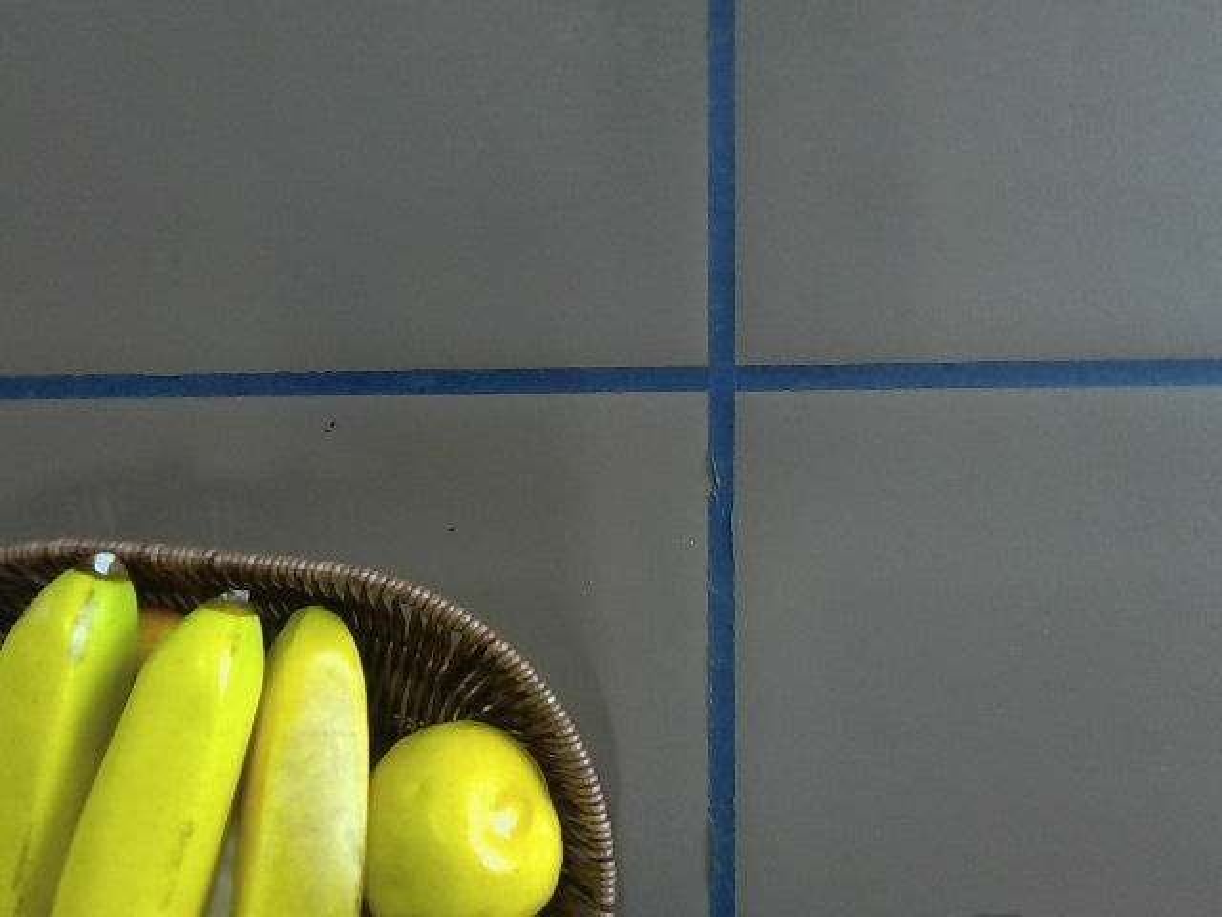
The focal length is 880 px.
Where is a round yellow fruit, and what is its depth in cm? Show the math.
Location: (464, 841)
Opposite edges: (369, 818), (556, 818)
Size in the image = 556 - 369 = 187 px
Real size ~ 6.4 cm
Depth = focal length * real size / size in the image = 880 * 6.4 / 187 = 30.1 cm
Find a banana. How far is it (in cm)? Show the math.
Location: (308, 765)
Opposite edges: (249, 759), (368, 766)
Size in the image = sqrt((368 - 249)**2 + (766 - 759)**2) = 119 px
Real size ~ 3.8 cm
Depth = focal length * real size / size in the image = 880 * 3.8 / 119 = 28.1 cm
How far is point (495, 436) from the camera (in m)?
0.357
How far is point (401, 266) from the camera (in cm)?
35.7
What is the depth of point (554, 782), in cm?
32.8
